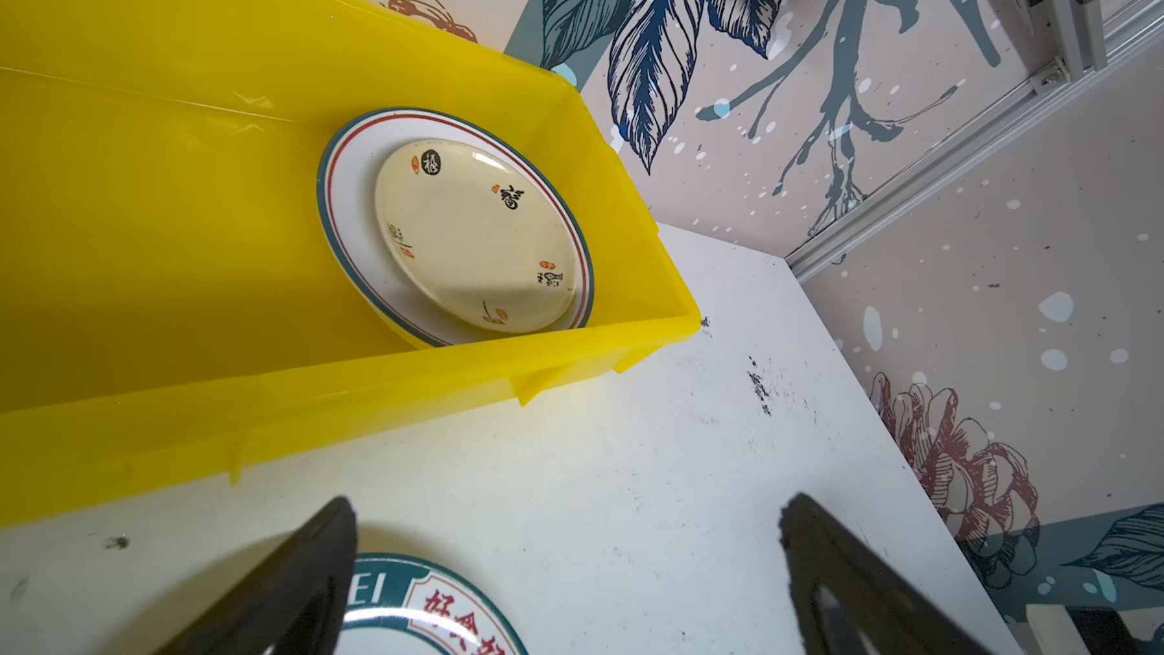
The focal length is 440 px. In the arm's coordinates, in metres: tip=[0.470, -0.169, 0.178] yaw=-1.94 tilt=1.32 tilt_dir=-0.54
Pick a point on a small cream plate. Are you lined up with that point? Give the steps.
Small cream plate: at (476, 233)
Spot straight below the gripper: (359, 633)
Gap right in the image: about 0.007 m
Gap up in the image: about 0.215 m
Image right, in the arm's axes = (cos(yaw), sin(yaw)) = (cos(-1.94), sin(-1.94)) = (-0.361, -0.933)
Image up, in the arm's axes = (-sin(yaw), cos(yaw)) = (0.933, -0.361)
Move = gap right * image right + gap up * image up = 0.007 * (-0.361, -0.933) + 0.215 * (0.933, -0.361) = (0.198, -0.084) m
Goal = tip + move = (0.470, -0.169) + (0.198, -0.084) = (0.668, -0.253) m
Distance to move = sqrt(0.198^2 + (-0.084)^2) = 0.215 m
Lined up (within 0.02 m)? 0.215 >= 0.02, so no
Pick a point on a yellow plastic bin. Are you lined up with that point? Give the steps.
Yellow plastic bin: at (178, 252)
Spot straight below the gripper: (359, 633)
Gap right in the image: about -0.137 m
Gap up in the image: about 0.138 m
Image right, in the arm's axes = (cos(yaw), sin(yaw)) = (cos(-1.94), sin(-1.94)) = (-0.361, -0.933)
Image up, in the arm's axes = (-sin(yaw), cos(yaw)) = (0.933, -0.361)
Move = gap right * image right + gap up * image up = -0.137 * (-0.361, -0.933) + 0.138 * (0.933, -0.361) = (0.178, 0.078) m
Goal = tip + move = (0.470, -0.169) + (0.178, 0.078) = (0.648, -0.091) m
Distance to move = sqrt(0.178^2 + 0.078^2) = 0.194 m
Lined up (within 0.02 m)? 0.194 >= 0.02, so no
